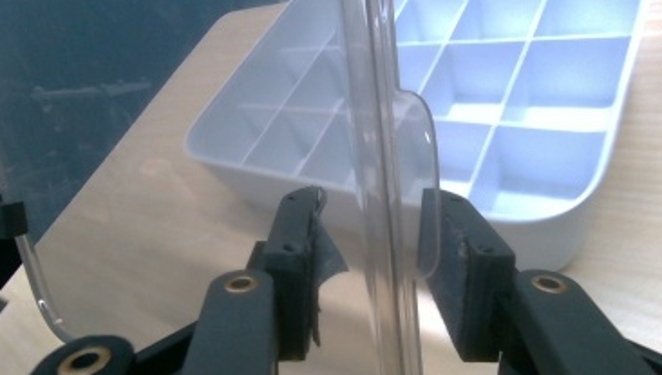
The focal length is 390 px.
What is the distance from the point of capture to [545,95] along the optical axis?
0.972 feet

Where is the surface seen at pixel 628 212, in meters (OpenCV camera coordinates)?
(0.181, 0.015, 0.235)

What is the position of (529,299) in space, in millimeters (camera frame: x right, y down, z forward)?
(33, 19, 65)

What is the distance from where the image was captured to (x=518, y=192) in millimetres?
269

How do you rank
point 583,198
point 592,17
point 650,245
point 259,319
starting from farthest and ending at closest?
point 592,17 > point 650,245 > point 583,198 > point 259,319

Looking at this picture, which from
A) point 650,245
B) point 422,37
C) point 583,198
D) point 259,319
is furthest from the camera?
point 422,37

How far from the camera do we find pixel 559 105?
0.29m

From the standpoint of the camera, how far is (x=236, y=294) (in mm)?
65

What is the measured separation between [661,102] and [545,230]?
0.16 metres

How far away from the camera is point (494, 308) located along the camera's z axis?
0.242 ft

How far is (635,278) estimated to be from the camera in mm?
215

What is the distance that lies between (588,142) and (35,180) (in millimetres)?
328

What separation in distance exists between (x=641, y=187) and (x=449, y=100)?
15.0cm

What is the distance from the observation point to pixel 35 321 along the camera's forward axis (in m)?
0.41

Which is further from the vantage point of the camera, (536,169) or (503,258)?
(536,169)

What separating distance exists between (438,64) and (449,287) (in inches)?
10.29

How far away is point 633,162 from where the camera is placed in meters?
0.25

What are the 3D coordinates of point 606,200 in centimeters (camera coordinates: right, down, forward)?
(17.4, 0.8, 24.5)

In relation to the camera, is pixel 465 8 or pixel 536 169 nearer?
pixel 536 169

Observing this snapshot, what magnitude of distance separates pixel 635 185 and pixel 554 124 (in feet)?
0.23

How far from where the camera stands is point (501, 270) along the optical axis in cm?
7.2

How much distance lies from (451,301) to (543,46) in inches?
10.23

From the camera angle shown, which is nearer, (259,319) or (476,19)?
(259,319)
